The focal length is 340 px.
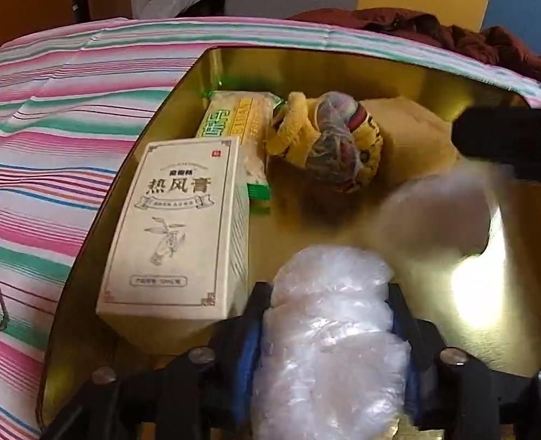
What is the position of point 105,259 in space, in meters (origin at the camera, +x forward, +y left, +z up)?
(0.134, 0.073, -0.018)

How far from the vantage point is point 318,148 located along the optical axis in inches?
7.08

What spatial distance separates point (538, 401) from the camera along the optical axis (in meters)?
0.048

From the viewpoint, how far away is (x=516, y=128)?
0.076m

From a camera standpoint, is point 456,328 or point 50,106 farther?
point 50,106

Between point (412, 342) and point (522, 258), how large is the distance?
0.160m

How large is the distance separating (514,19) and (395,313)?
3.545 ft

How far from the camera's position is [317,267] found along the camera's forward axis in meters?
0.104

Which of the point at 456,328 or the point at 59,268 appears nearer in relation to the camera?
the point at 456,328

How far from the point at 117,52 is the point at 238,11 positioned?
625mm

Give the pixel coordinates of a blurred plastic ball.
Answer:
[436, 215]

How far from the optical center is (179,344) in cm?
12.0

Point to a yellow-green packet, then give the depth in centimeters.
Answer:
(229, 117), 22.1 centimeters

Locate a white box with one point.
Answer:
(180, 226)

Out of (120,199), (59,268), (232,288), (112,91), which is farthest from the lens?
(112,91)

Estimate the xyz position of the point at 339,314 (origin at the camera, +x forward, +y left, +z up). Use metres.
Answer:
(0.088, -0.018, -0.026)

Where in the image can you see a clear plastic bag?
[327,368]

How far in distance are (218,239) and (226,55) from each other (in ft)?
0.592

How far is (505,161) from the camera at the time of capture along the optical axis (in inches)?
3.23

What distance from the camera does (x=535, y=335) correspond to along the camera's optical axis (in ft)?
0.469

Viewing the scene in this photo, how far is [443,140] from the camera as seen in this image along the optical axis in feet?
0.643
